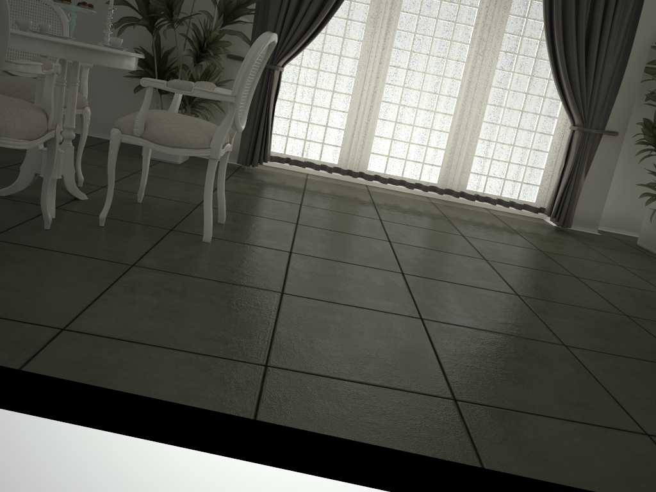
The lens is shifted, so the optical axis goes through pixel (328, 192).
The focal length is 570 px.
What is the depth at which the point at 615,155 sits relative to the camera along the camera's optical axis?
208 inches

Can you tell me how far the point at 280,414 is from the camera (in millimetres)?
1474

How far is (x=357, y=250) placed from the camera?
3.18 meters

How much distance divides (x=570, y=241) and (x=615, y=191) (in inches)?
51.5

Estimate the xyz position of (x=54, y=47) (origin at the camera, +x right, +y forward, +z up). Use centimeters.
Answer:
(-118, 243, 63)

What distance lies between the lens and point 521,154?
5161 millimetres

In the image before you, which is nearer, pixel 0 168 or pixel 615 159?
pixel 0 168

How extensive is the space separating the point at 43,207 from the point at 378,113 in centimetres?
326

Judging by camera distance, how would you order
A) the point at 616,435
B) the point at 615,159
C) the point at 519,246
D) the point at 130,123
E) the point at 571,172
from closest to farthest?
the point at 616,435, the point at 130,123, the point at 519,246, the point at 571,172, the point at 615,159

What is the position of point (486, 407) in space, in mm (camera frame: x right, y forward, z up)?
(484, 1726, -655)

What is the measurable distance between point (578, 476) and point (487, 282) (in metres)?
1.62

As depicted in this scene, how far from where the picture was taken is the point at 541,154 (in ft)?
17.2

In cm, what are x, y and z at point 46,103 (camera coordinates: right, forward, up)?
(-113, 227, 36)

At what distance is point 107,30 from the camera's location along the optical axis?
291 cm

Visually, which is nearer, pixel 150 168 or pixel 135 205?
pixel 135 205

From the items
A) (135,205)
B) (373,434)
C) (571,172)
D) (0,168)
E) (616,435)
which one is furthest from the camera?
(571,172)

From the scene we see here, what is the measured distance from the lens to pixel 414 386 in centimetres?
176

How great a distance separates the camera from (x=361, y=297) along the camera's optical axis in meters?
2.45

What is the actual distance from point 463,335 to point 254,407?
1063 mm

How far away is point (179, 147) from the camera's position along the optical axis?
2658 millimetres

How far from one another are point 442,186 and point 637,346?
2.81 m

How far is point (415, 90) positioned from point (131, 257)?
3.40 metres
